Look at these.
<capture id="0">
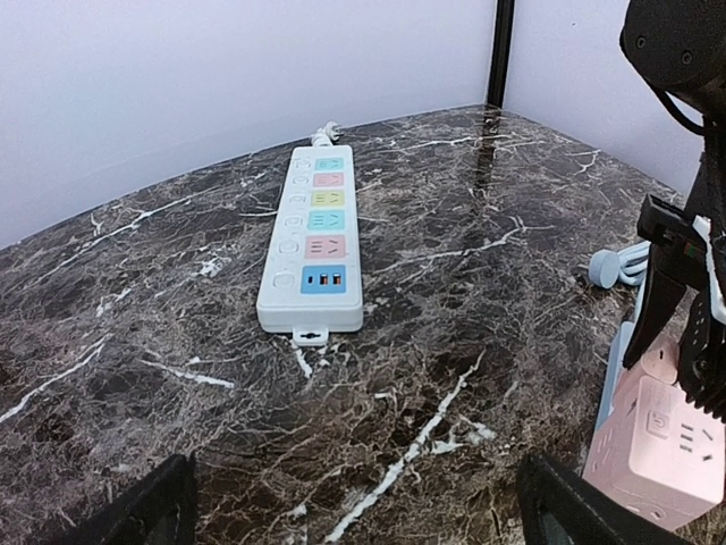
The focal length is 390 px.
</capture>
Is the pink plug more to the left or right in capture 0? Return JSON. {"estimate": "right"}
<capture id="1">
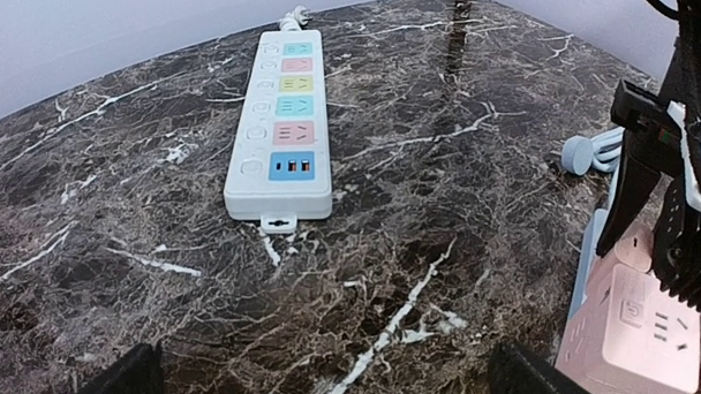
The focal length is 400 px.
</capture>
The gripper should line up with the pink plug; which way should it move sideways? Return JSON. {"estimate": "right"}
